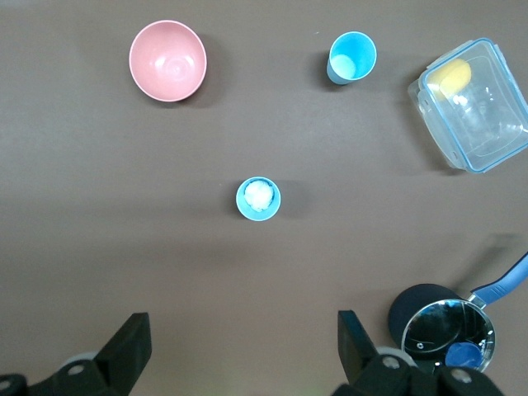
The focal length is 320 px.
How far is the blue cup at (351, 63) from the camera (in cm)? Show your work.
Physical size ≈ 8.5 cm
Endpoints: (351, 31), (351, 81)
Size in pixels = 81 - 31 = 50 px
Distance from the camera = focal length · physical size / size in pixels = 320 · 8.5 / 50 = 54.4 cm
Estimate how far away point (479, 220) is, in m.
0.63
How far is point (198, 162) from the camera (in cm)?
62.1
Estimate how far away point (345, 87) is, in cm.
59.9
